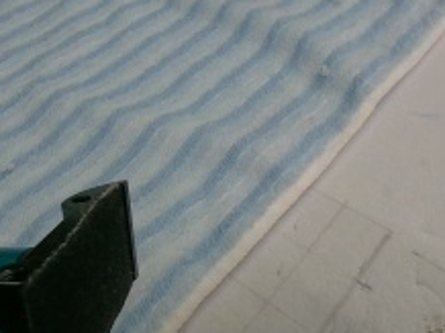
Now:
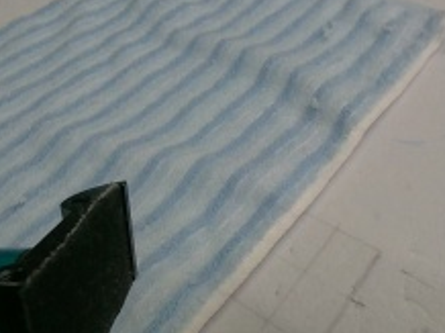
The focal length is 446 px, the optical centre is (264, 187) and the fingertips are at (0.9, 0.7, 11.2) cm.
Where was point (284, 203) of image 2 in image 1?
[289, 176]
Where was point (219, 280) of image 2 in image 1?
[216, 257]
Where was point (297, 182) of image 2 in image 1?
[303, 155]
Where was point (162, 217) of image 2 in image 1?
[157, 188]
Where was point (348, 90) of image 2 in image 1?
[360, 58]
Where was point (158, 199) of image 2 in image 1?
[154, 169]
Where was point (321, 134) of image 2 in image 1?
[331, 104]
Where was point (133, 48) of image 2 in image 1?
[133, 8]
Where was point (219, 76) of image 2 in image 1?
[223, 40]
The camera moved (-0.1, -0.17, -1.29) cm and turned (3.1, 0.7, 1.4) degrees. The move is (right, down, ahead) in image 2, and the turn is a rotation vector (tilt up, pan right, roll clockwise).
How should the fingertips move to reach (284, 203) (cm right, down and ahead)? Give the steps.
Match in image 1: (289, 176)
Lens distortion: small
Without the rotation = (289, 176) rotated by (-3.1, -0.7, -1.4) degrees = (284, 200)
Disparity in y = 200 - 203 = -3 px, too small to triangulate
Depth by eye ≈ 19.1 cm
Right of the camera = (x - centre x) · depth / focal length = (284 - 264) · 19.1 / 446 = 0.9 cm
Down from the camera = (y - centre y) · depth / focal length = (203 - 187) · 19.1 / 446 = 0.7 cm
Offset = (right, down, depth) - fingertips = (0.9, 0.7, 19.1) - (0.9, 0.7, 11.2) = (0.0, 0.0, 7.9) cm
Is that point where the fingertips would close? no
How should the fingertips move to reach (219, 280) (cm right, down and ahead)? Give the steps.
Match in image 1: (216, 257)
Lens distortion: small
Without the rotation = (216, 257) rotated by (-3.1, -0.7, -1.4) degrees = (212, 283)
Disparity in x = 212 - 219 = -7 px, too small to triangulate
Depth by eye ≈ 16.7 cm
Right of the camera = (x - centre x) · depth / focal length = (219 - 264) · 16.7 / 446 = -1.7 cm
Down from the camera = (y - centre y) · depth / focal length = (280 - 187) · 16.7 / 446 = 3.5 cm
Offset = (right, down, depth) - fingertips = (-1.7, 3.5, 16.7) - (0.9, 0.7, 11.2) = (-2.6, 2.8, 5.5) cm
Is that point where the fingertips would close? no
